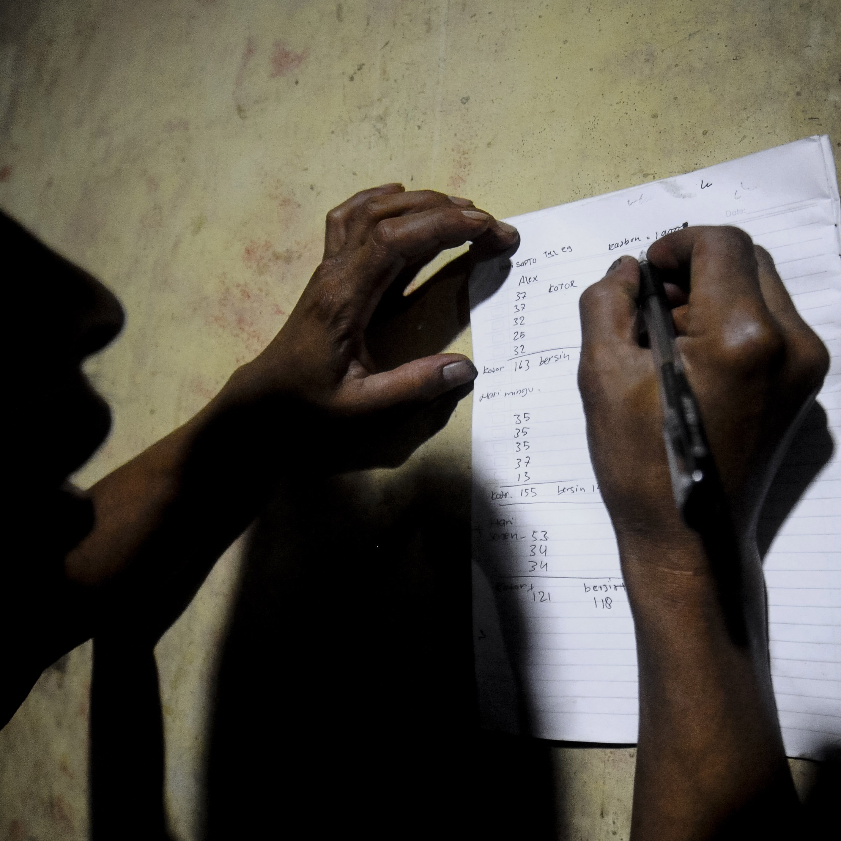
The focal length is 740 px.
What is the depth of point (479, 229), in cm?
33.1
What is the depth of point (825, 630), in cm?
26.4
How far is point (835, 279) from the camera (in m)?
0.277
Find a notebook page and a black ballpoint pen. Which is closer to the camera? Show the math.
Notebook page: at (562, 505), depth ≈ 30.7 cm
Black ballpoint pen: at (680, 411), depth ≈ 22.5 cm
Compare the depths: 22.5 < 30.7
Closer to the camera: black ballpoint pen
